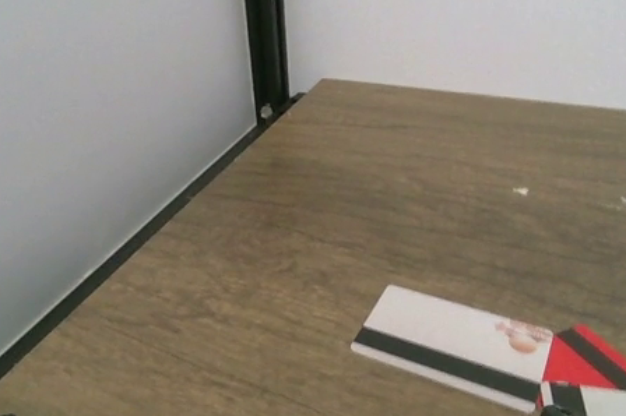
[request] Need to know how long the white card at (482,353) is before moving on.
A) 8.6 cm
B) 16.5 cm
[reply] A) 8.6 cm
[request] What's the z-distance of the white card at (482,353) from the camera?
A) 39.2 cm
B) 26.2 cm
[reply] B) 26.2 cm
